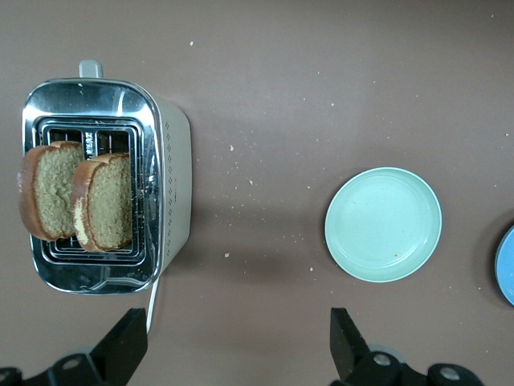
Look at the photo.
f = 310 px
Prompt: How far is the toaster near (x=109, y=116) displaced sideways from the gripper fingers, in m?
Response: Left by 0.151 metres.

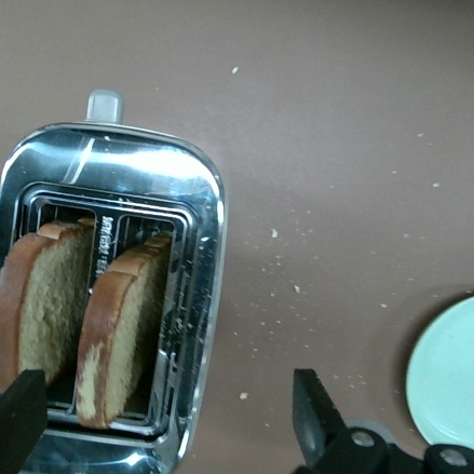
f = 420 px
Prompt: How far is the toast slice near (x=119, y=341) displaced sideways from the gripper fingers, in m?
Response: Left by 0.036 metres.

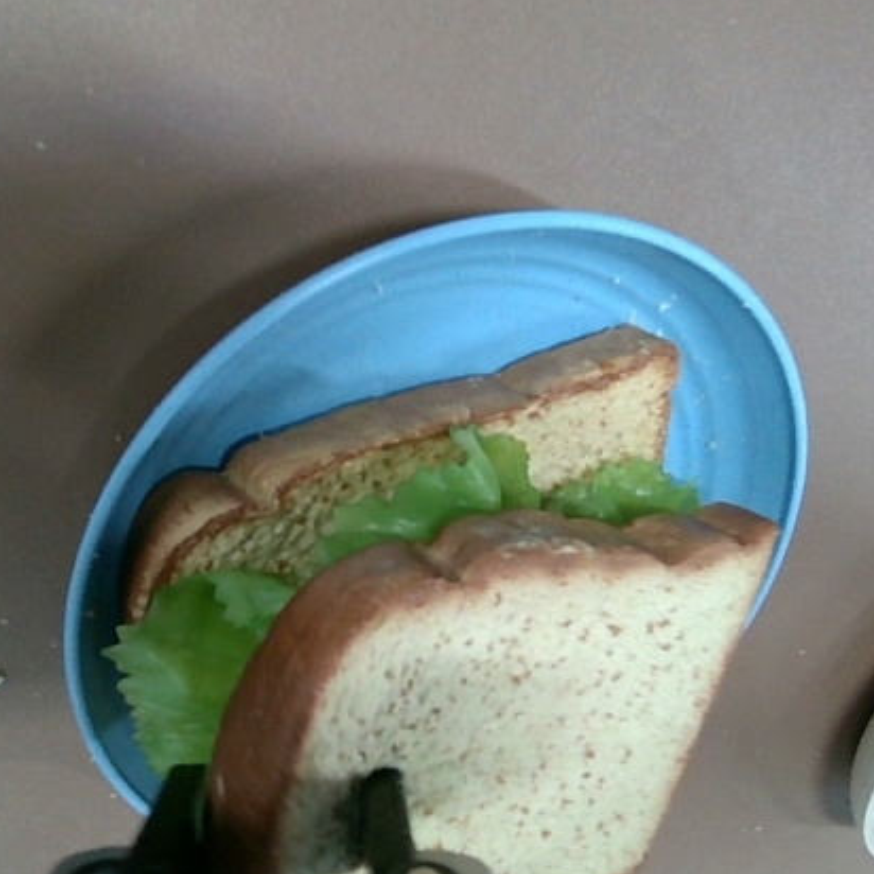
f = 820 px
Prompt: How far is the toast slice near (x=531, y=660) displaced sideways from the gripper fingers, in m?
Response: Right by 0.047 metres.

